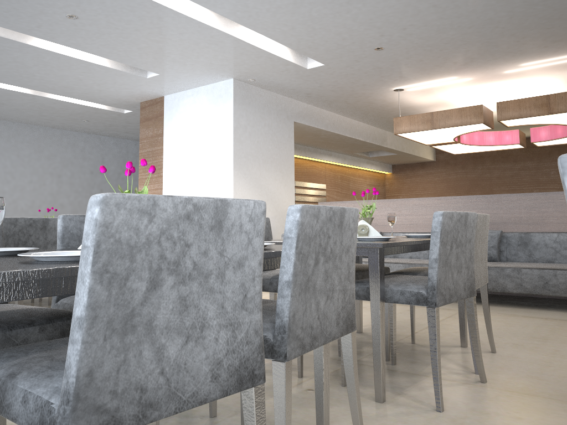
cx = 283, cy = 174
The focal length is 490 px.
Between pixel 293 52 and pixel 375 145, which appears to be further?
pixel 375 145

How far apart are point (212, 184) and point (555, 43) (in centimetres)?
403

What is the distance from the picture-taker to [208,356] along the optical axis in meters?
0.91

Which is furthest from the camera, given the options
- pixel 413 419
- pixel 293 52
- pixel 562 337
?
pixel 293 52

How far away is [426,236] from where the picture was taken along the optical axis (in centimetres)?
271

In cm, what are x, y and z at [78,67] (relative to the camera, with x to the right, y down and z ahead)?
(-231, -119, 550)

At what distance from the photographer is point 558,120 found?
227 inches

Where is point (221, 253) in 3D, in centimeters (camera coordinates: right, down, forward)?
(-12, 15, 93)

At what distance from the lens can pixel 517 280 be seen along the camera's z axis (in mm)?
4069

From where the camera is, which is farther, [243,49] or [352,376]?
[243,49]

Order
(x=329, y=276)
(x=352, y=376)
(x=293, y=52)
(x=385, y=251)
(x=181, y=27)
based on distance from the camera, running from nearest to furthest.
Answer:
(x=329, y=276) < (x=352, y=376) < (x=385, y=251) < (x=181, y=27) < (x=293, y=52)

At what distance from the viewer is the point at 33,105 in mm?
7160

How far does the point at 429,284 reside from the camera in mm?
1948

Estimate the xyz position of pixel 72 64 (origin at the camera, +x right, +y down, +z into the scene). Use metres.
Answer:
(-2.33, -1.21, 5.39)

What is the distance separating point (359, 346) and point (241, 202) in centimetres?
220

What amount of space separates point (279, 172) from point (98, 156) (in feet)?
15.0

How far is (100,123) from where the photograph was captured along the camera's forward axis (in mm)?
8412

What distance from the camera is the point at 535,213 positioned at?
15.7 feet

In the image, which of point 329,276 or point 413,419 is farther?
point 413,419

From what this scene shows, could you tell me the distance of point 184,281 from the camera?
2.85 feet

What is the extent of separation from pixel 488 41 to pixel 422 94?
6.41 ft

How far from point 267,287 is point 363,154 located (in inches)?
324

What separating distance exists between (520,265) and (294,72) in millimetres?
3156
